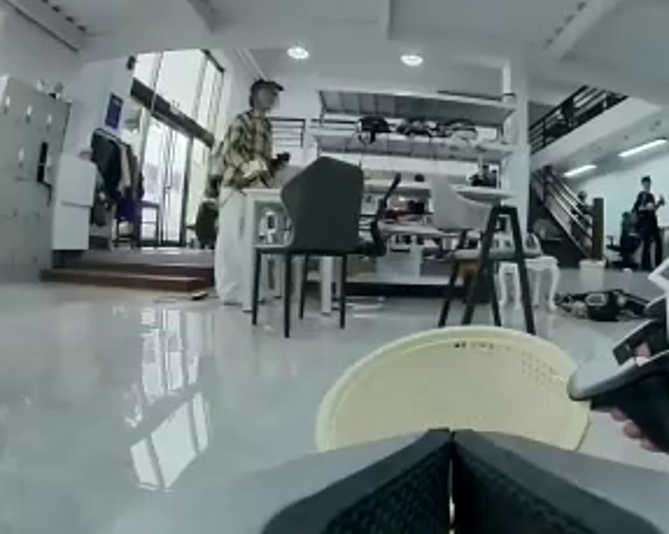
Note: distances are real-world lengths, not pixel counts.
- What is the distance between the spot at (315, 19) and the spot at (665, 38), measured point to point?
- About 12.4 ft.
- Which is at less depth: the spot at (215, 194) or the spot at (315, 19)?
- The spot at (215, 194).
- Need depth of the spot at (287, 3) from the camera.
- About 10.5 ft.
